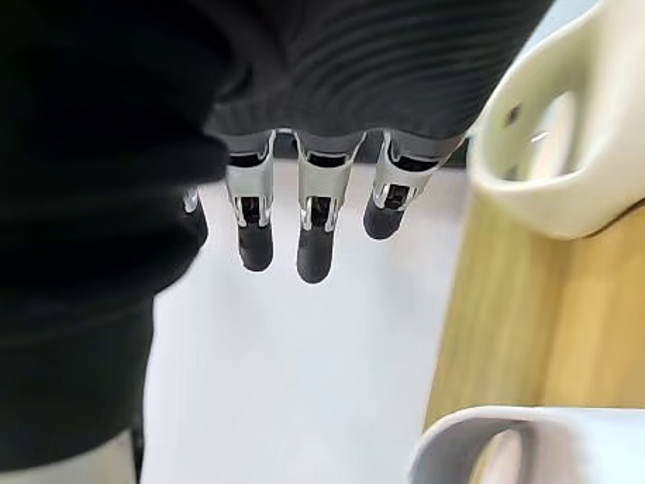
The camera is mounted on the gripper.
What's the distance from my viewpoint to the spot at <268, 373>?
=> The camera is 17.7 in from the spot at <268, 373>.
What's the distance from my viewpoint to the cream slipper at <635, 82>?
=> The camera is 6.3 in from the cream slipper at <635, 82>.
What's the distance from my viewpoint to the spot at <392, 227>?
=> The camera is 6.8 in from the spot at <392, 227>.
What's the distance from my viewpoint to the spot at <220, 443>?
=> The camera is 18.0 in from the spot at <220, 443>.
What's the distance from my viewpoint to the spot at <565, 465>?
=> The camera is 6.3 in from the spot at <565, 465>.
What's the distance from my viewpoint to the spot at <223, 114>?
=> The camera is 2.9 in from the spot at <223, 114>.
